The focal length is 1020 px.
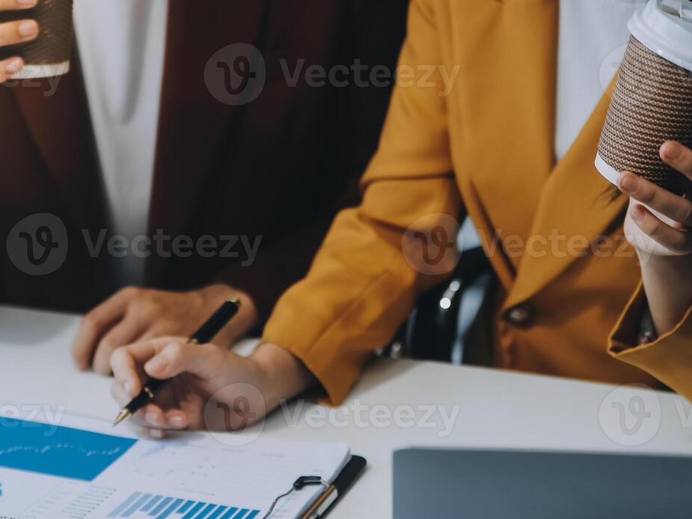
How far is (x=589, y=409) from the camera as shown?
1104mm

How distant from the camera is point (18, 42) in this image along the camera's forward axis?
1064 mm

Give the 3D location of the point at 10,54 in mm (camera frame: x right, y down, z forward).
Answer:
(-359, -219, 1080)

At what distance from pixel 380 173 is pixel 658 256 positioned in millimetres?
457

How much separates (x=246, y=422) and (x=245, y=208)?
564 millimetres

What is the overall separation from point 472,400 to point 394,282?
8.8 inches

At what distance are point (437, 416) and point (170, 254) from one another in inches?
25.3

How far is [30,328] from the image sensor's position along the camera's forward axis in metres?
1.29

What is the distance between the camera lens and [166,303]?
130cm

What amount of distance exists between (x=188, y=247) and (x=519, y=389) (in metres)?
0.65

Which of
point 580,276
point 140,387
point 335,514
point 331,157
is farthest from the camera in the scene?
point 331,157

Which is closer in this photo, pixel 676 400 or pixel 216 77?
pixel 676 400

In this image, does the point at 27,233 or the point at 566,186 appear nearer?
the point at 566,186

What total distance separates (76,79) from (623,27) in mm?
774

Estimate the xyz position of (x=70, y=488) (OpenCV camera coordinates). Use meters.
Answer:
(-0.25, 0.21, 0.93)

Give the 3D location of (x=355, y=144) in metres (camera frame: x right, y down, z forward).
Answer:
(0.01, -0.18, 1.55)

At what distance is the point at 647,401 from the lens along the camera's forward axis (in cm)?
111

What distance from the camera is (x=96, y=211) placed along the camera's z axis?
61.7 inches

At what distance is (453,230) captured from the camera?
53.4 inches

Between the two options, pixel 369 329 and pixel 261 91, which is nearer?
pixel 369 329

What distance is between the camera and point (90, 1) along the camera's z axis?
1.47m

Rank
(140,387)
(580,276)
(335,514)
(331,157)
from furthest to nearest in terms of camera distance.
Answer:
1. (331,157)
2. (580,276)
3. (140,387)
4. (335,514)

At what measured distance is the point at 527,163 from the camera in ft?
4.23
